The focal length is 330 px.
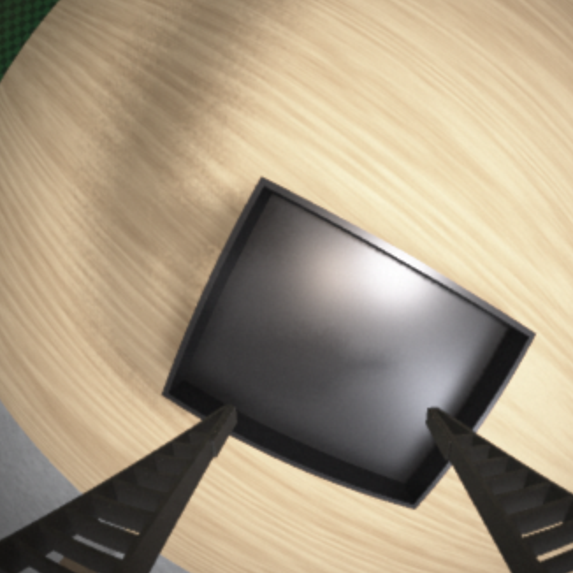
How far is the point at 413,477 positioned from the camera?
0.197 m

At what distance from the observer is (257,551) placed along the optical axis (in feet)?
0.755

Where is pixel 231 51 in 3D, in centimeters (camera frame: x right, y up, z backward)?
(-4.6, 16.5, -18.9)

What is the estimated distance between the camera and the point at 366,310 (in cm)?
19.1

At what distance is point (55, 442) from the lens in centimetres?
25.1

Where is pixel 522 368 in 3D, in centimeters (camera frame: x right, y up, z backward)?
(16.4, -6.0, -18.3)

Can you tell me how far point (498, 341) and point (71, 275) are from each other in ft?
1.042

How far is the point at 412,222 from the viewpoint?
0.185 meters

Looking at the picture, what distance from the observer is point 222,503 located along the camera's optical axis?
0.227 metres

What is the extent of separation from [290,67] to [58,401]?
333mm

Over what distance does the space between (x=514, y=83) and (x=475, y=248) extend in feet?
0.435

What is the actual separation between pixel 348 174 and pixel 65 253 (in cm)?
22.3

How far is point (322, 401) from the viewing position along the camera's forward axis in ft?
0.661

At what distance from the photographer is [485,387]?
17.5 centimetres
